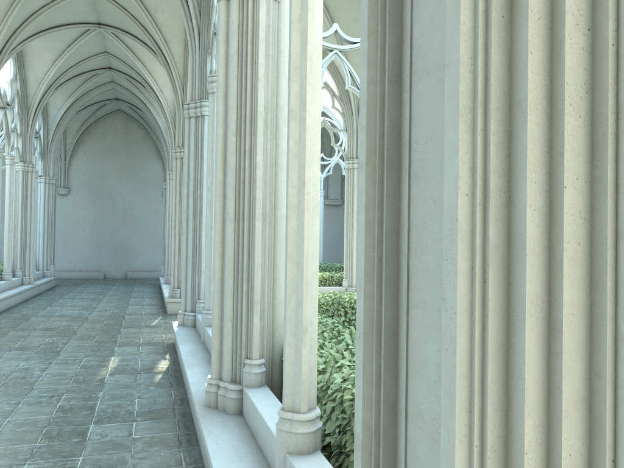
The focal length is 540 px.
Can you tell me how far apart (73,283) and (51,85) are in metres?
8.26

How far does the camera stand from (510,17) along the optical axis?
89cm

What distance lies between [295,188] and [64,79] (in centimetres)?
1713

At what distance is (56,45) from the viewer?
15.6 metres

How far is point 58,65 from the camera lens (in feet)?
52.4

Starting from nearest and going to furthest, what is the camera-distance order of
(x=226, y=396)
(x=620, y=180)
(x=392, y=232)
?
(x=620, y=180), (x=392, y=232), (x=226, y=396)

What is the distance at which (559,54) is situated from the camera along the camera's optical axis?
849 mm

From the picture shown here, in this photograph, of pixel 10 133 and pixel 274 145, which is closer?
pixel 274 145

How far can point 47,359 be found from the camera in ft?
25.7

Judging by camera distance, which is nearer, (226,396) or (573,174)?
(573,174)

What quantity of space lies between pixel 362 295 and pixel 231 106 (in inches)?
140

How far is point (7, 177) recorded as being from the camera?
15009 mm

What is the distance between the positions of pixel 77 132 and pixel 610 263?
85.1ft

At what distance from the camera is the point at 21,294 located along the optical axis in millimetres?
15026

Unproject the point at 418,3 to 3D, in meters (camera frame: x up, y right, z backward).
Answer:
(0.52, 0.24, -1.22)

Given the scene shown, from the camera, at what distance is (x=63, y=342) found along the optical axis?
9.16 m

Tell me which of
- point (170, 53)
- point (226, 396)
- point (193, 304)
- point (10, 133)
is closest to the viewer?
point (226, 396)

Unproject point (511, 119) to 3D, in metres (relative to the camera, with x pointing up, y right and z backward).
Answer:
(0.19, 0.33, -0.89)

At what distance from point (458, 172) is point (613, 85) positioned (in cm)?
26

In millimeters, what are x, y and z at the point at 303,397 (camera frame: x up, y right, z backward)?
(-911, -46, -3008)

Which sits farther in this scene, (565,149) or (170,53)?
(170,53)

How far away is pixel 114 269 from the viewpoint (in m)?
24.9

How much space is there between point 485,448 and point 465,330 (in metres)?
0.19
